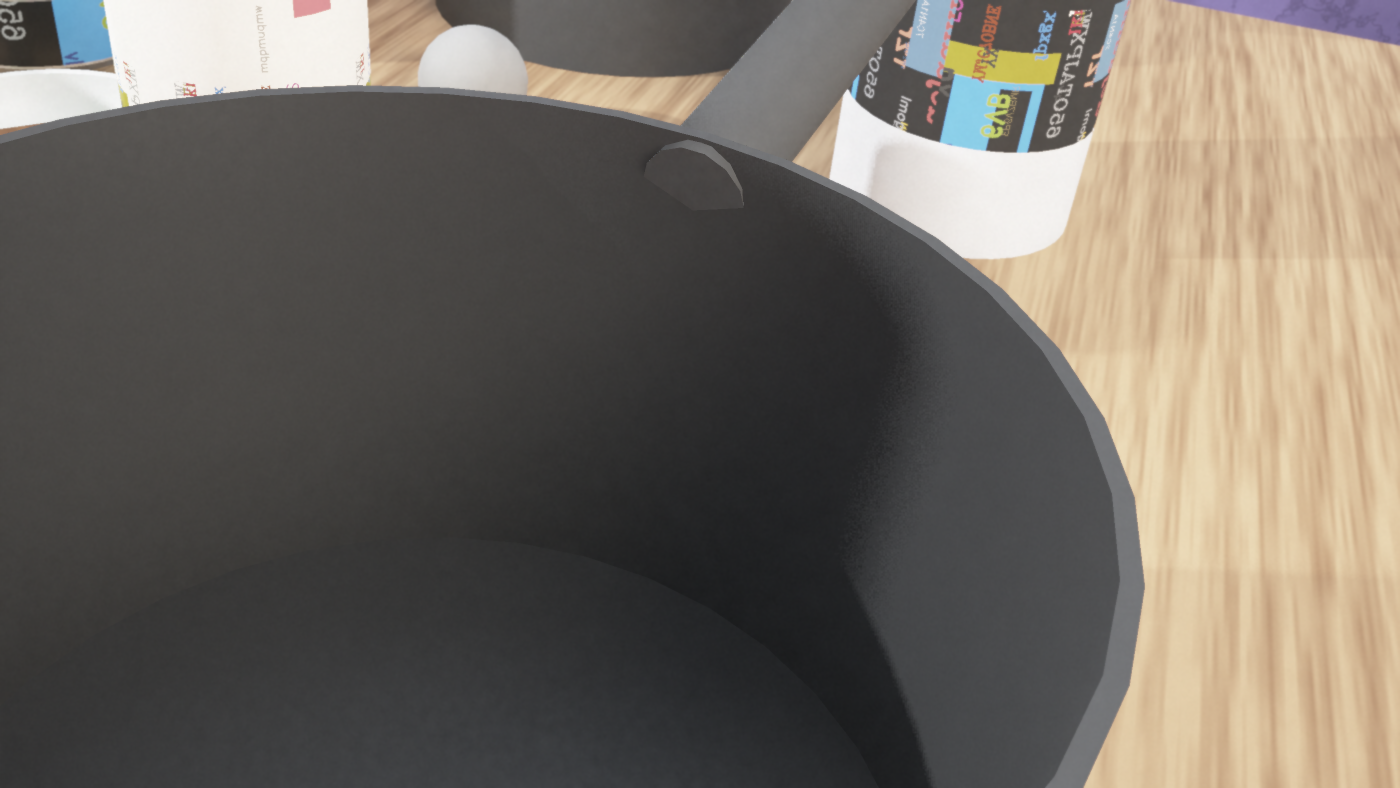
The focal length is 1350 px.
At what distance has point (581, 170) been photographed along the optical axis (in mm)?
264

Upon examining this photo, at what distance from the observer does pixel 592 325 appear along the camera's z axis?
0.930ft

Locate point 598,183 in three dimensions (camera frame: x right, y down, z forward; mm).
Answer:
(-20, -41, 265)

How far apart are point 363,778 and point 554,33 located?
366 mm

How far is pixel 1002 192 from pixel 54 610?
1.023 feet

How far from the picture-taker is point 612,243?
27.2 centimetres

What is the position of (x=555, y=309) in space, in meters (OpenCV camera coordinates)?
(-0.030, -0.018, 0.283)

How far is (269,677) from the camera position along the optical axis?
28.0 cm

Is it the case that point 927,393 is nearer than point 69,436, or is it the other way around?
point 927,393

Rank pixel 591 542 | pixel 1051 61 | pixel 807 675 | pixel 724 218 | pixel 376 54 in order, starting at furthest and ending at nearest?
pixel 376 54 > pixel 1051 61 > pixel 591 542 > pixel 807 675 > pixel 724 218

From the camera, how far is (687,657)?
11.66 inches

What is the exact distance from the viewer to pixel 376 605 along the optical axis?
11.81 inches

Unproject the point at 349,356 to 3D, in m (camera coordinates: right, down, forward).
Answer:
(-0.074, -0.008, 0.287)

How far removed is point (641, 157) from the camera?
0.260 meters

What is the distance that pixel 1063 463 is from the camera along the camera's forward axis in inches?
7.75

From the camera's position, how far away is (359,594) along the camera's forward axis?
30.2 cm

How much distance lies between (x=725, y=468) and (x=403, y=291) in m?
0.077

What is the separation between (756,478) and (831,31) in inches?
3.77

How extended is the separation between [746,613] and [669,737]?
36 mm

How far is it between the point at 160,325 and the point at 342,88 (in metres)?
0.059

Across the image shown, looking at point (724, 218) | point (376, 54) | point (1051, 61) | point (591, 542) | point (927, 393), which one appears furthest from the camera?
point (376, 54)

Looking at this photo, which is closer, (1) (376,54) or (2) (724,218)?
(2) (724,218)
